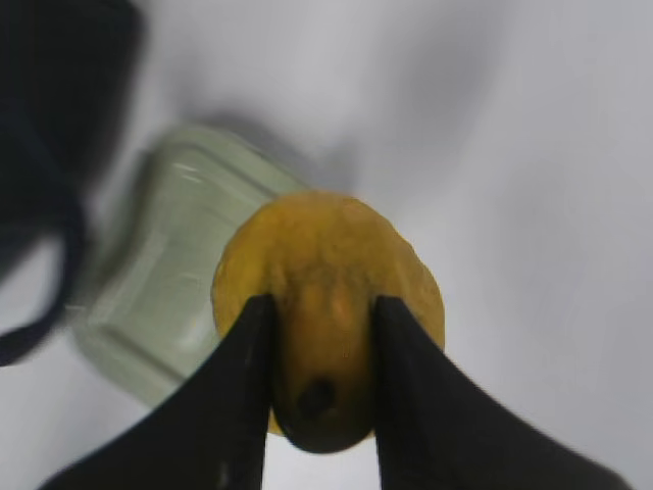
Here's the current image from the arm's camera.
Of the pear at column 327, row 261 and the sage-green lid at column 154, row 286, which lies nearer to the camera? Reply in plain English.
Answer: The pear at column 327, row 261 and the sage-green lid at column 154, row 286 differ in depth, and the closer of them is the pear.
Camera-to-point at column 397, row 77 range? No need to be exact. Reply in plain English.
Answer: The distance between the camera and the point at column 397, row 77 comes out to 12 inches.
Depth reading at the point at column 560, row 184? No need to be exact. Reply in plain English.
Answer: Measured from the camera, the point at column 560, row 184 is 12 inches away.
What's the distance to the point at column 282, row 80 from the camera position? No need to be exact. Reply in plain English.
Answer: Seen from the camera, the point at column 282, row 80 lies at a depth of 12 inches.
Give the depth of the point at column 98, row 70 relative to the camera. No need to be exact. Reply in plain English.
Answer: The picture puts the point at column 98, row 70 at a depth of 13 inches.
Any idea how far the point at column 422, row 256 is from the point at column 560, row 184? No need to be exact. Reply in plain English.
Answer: The point at column 422, row 256 and the point at column 560, row 184 are 4 inches apart.
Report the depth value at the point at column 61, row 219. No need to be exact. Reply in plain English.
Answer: Along the camera's viewing axis, the point at column 61, row 219 is 13 inches out.
